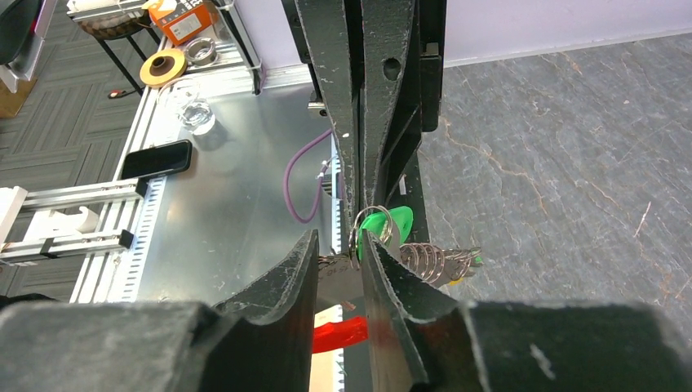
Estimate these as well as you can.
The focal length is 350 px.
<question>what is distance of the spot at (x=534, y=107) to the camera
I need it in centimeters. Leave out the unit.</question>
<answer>64.5</answer>
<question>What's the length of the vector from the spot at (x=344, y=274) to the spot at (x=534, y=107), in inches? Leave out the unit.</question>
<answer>24.7</answer>
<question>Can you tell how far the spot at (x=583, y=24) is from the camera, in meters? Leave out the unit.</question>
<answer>0.720</answer>
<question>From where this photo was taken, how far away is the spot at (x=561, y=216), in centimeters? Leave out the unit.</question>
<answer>54.0</answer>
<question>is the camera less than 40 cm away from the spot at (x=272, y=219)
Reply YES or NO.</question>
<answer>NO</answer>
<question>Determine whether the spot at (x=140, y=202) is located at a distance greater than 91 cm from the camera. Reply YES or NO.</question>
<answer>NO</answer>
